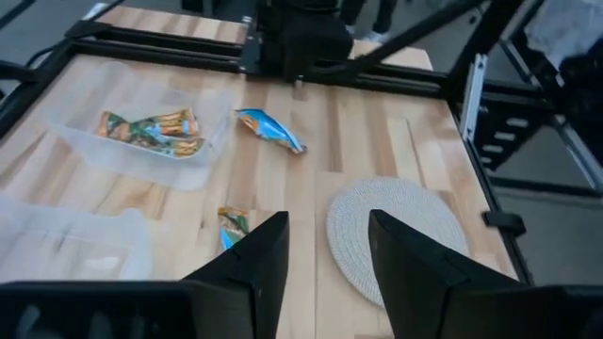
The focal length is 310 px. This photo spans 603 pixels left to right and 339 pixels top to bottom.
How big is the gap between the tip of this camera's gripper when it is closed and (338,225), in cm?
30.6

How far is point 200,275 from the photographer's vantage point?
0.206ft

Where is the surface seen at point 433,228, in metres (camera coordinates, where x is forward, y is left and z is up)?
(0.427, -0.183, -0.079)

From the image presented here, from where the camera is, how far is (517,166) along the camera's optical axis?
72.99 inches

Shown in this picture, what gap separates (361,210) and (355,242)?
0.051m

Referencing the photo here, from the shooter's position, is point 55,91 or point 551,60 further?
point 551,60

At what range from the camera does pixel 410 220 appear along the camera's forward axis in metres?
0.429

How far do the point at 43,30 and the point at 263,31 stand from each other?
226.4cm

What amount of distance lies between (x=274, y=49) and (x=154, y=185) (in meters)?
0.317

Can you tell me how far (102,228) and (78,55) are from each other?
1.245ft

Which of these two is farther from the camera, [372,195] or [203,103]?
[203,103]

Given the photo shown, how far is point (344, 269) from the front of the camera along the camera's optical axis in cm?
37.2

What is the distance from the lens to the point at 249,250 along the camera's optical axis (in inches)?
2.93

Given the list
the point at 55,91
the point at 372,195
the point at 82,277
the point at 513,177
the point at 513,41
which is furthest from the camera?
the point at 513,41

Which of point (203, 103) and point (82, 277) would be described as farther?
point (203, 103)

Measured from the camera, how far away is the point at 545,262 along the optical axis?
1476 mm

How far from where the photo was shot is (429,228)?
0.426 meters

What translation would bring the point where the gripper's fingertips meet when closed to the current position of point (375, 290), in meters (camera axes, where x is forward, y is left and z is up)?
(0.252, -0.075, -0.122)

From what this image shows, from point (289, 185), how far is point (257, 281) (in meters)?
0.383

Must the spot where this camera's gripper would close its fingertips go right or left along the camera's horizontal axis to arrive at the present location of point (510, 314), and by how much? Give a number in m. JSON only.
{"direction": "right", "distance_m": 0.019}

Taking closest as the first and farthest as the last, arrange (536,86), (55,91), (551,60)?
(55,91), (536,86), (551,60)

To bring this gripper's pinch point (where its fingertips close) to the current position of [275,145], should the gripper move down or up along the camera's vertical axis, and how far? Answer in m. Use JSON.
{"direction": "up", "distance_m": 0.062}

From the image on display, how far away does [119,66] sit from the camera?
21.66 inches

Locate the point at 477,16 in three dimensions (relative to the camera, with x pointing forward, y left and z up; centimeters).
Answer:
(51.7, -29.7, 26.7)

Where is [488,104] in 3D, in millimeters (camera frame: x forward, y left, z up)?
(635, -387, 142)

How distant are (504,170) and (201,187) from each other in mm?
1932

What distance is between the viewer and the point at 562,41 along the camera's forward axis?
217.8 centimetres
